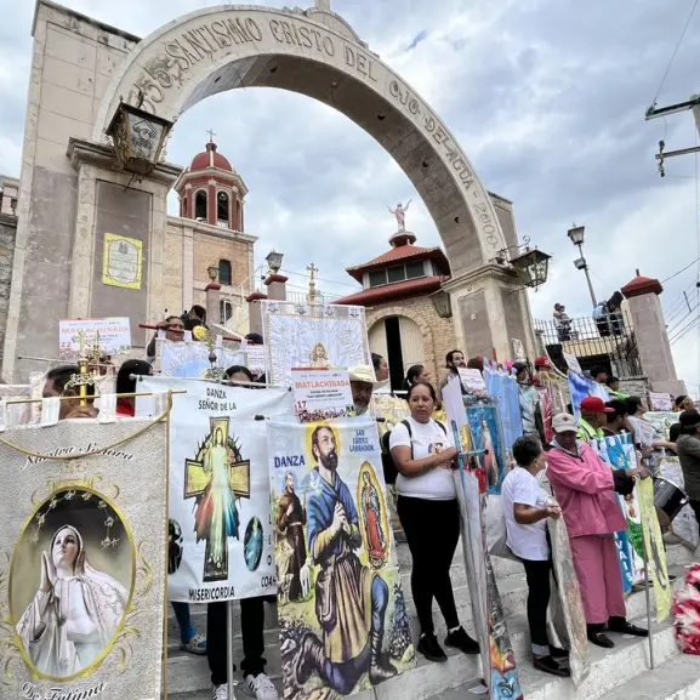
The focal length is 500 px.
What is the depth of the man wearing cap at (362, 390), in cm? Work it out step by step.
Opposite edges: (360, 364), (367, 413)
Real span ~ 37.9 cm
Apparent span = sqrt((367 - 360)**2 + (413 - 364)**2) = 49 px
Distance from the camera = focal length * real span / apparent span = 500 * 37.9 / 49 = 386.7 cm
